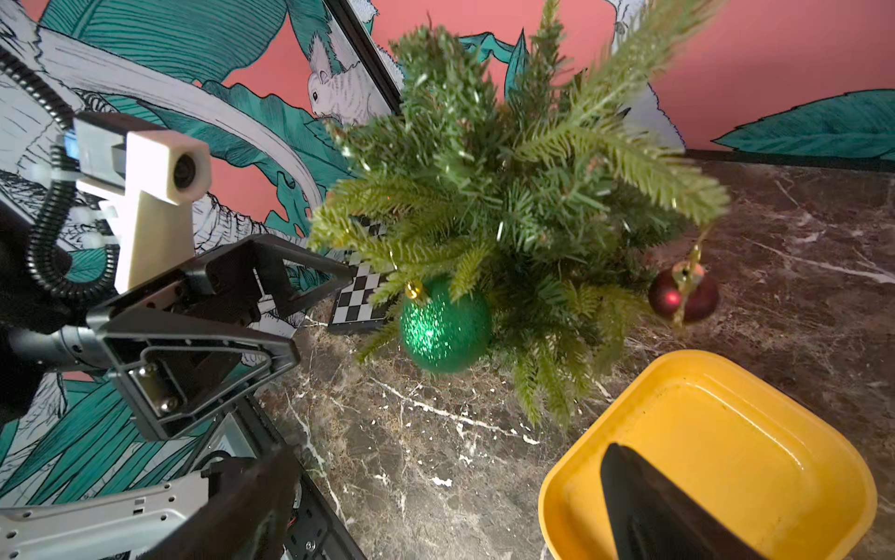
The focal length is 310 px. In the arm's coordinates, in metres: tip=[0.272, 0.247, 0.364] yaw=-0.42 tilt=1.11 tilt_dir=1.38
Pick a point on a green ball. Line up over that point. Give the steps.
Green ball: at (445, 329)
Spot straight below the gripper: (573, 505)
Error right in the image: about -0.019 m
Error up in the image: about 0.067 m
Image right, in the arm's axes = (cos(yaw), sin(yaw)) = (cos(-0.42), sin(-0.42)) = (0.913, -0.408)
Image up, in the arm's axes = (-sin(yaw), cos(yaw)) = (0.408, 0.913)
Move = error right * image right + error up * image up = -0.019 * (0.913, -0.408) + 0.067 * (0.408, 0.913) = (0.010, 0.069) m
Target = tip + move = (0.272, 0.247) + (0.010, 0.069) = (0.282, 0.316) m
Length of the move = sqrt(0.010^2 + 0.069^2) = 0.070 m
Lined up to begin with (within 0.02 m)? 0.070 >= 0.02, so no
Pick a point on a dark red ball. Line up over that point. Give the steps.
Dark red ball: at (704, 296)
Spot straight below the gripper: (573, 505)
Error right in the image: about 0.099 m
Error up in the image: about 0.064 m
Image right, in the arm's axes = (cos(yaw), sin(yaw)) = (cos(-0.42), sin(-0.42)) = (0.913, -0.408)
Image up, in the arm's axes = (-sin(yaw), cos(yaw)) = (0.408, 0.913)
Move = error right * image right + error up * image up = 0.099 * (0.913, -0.408) + 0.064 * (0.408, 0.913) = (0.116, 0.018) m
Target = tip + move = (0.272, 0.247) + (0.116, 0.018) = (0.388, 0.265) m
Length of the move = sqrt(0.116^2 + 0.018^2) = 0.117 m
Lined up to begin with (within 0.02 m)? 0.117 >= 0.02, so no
